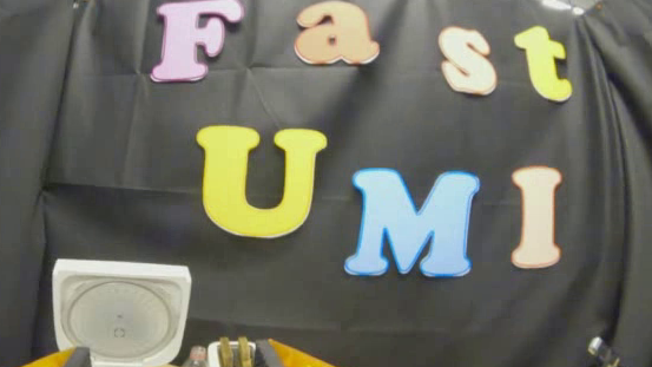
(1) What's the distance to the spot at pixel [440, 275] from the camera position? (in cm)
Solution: 102.9 centimeters
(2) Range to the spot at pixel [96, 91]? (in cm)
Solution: 107.0 centimeters
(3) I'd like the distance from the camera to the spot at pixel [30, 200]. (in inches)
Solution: 35.2 inches
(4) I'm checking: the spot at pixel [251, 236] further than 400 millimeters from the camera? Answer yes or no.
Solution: yes
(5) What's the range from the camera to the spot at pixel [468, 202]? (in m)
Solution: 1.053 meters
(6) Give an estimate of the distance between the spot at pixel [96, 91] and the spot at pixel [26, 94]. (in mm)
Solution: 248 millimeters
